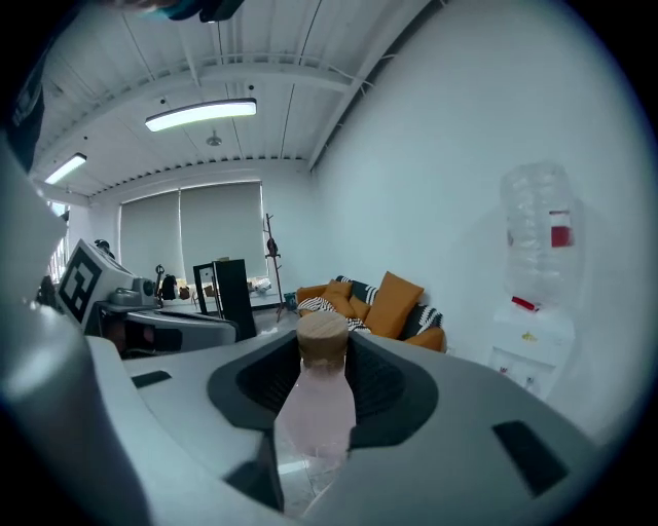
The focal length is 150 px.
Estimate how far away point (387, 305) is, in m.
1.127
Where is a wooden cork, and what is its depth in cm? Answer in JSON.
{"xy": [322, 337], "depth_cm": 6.9}
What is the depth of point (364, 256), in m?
1.635
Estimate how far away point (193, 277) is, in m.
2.448
